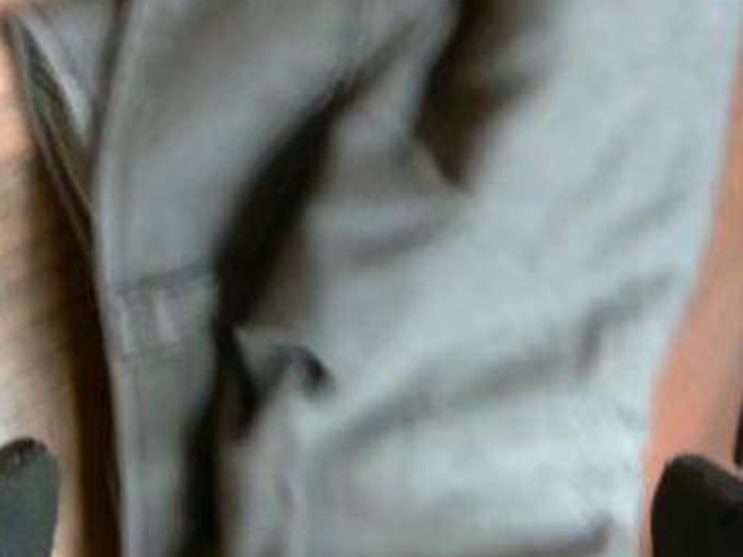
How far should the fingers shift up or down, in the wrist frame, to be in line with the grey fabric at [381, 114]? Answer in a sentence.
The tool-frame vertical offset from the gripper line to the grey fabric at [381, 114] comes out to 3.2 cm up.
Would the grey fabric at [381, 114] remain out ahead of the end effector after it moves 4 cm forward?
yes
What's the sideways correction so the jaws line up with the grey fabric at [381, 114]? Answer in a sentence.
The off-center distance of the grey fabric at [381, 114] from the gripper centerline is 0.5 cm right.
